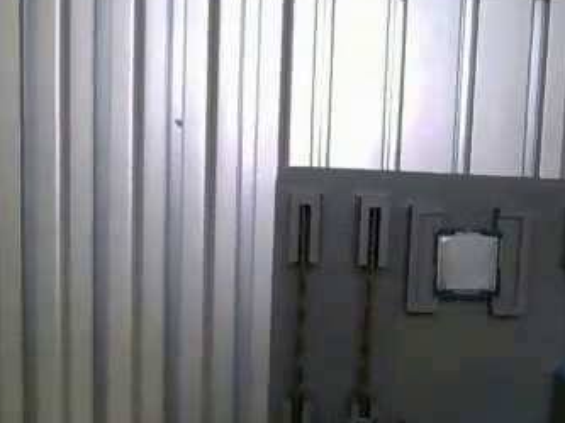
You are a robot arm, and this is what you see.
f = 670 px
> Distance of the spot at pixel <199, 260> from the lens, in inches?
14.8 inches.
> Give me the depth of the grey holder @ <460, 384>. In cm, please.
36.3 centimeters.
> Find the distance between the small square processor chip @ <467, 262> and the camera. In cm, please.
35.0 centimeters.
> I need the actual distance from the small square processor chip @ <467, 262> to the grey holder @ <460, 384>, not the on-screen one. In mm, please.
71 millimeters.
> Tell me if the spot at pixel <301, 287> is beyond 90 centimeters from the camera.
No.
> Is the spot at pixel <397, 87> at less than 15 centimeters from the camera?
No.
